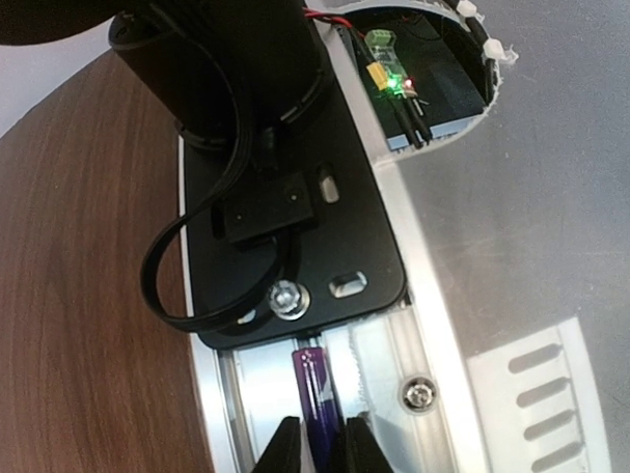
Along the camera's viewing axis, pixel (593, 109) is 10.2 centimetres out.
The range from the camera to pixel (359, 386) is 9.6 centimetres.
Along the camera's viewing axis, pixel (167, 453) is 10.4 centimetres out.
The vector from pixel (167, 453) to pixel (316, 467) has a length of 5.8 centimetres.
